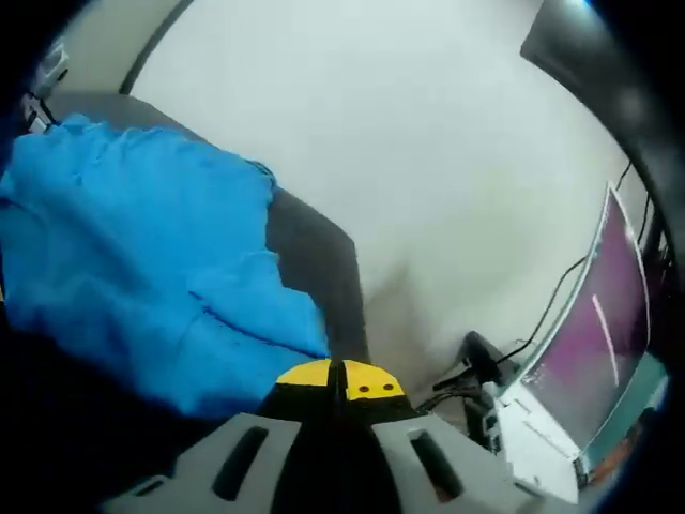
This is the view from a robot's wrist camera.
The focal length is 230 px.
The spot at (373, 181) appears at a camera distance of 64.8 cm.
Comparing the spot at (416, 263) with the spot at (324, 114), the nearer to the camera is the spot at (324, 114).
In this photo, of the spot at (192, 287) and the spot at (428, 93), the more distant one is the spot at (428, 93).
The camera sees the spot at (166, 227) at a depth of 18.7 cm.
